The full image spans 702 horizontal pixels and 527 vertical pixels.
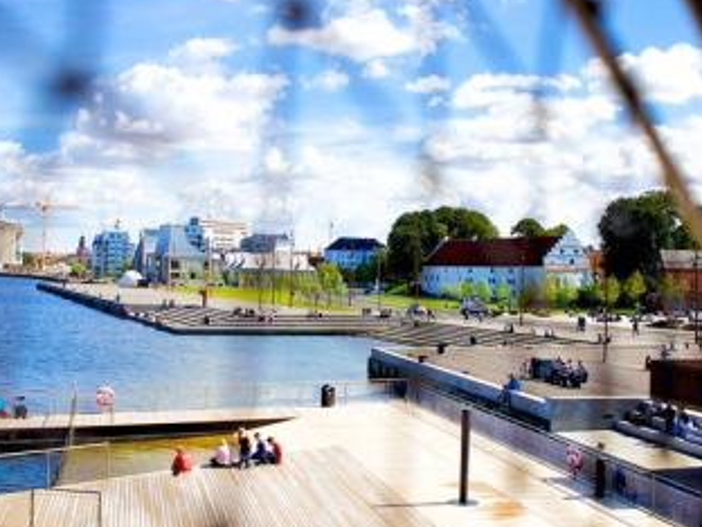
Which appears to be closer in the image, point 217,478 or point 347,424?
point 217,478

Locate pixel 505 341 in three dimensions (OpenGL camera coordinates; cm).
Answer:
(807, -409, -4891)

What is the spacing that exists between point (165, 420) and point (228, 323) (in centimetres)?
4471

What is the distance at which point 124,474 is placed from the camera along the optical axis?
1774 cm

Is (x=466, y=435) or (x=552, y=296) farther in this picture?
(x=466, y=435)

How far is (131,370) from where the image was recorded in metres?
38.5

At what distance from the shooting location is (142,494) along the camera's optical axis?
1585 centimetres

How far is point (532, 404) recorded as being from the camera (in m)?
26.2

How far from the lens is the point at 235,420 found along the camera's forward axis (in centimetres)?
2607

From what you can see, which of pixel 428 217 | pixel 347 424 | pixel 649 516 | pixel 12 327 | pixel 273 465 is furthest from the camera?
pixel 347 424

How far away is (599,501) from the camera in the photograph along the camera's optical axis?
15355 mm

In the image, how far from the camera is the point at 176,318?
231ft

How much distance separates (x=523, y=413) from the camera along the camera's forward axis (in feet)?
87.8

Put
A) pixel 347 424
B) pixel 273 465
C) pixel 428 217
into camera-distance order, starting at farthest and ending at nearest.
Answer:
pixel 347 424 → pixel 273 465 → pixel 428 217

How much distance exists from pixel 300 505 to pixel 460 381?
17829mm

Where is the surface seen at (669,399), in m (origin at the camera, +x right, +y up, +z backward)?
(5.62, -2.41, -16.45)

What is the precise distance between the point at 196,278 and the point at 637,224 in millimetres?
4684

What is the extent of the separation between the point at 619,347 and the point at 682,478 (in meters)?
28.1

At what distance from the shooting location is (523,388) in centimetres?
2925

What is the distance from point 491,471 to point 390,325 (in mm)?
50393

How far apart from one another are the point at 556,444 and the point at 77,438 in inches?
482

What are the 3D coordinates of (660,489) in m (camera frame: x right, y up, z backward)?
(4.78, -3.50, -14.35)

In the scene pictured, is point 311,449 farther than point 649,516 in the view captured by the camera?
Yes
